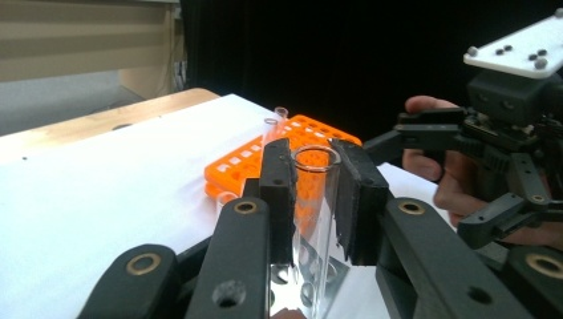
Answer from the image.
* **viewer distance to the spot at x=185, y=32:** 4.6ft
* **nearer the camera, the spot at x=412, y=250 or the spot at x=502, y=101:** the spot at x=412, y=250
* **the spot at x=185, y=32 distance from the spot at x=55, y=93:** 3.4ft
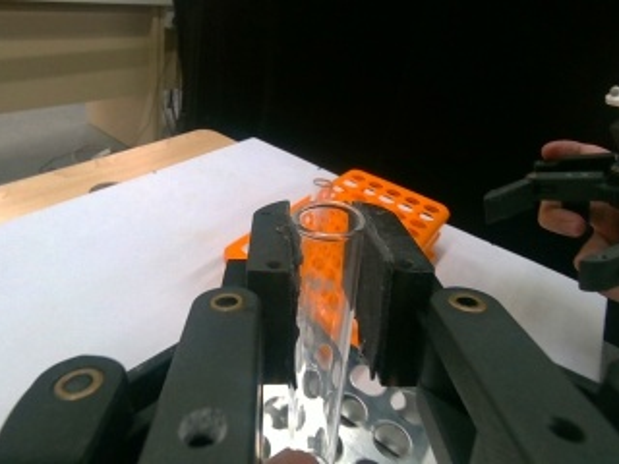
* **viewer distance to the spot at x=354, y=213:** 0.3ft
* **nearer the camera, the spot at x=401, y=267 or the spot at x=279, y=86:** the spot at x=401, y=267
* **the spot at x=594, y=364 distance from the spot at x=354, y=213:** 1.2ft
